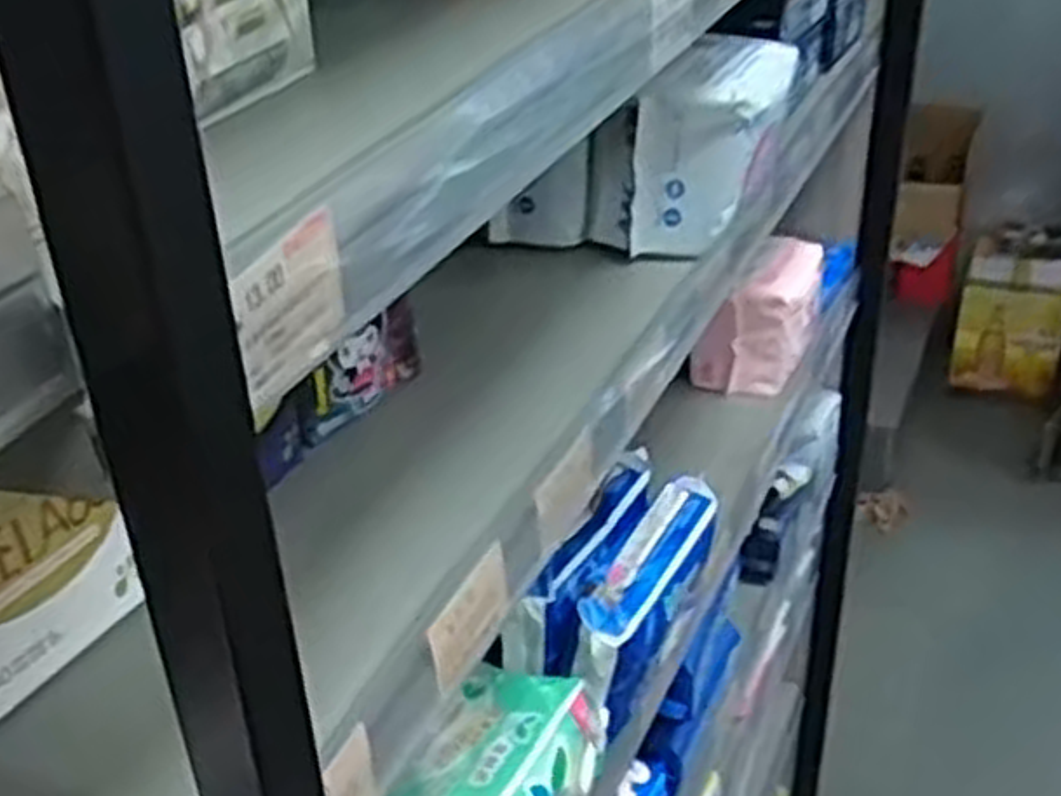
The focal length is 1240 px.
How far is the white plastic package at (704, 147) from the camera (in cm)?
66.2
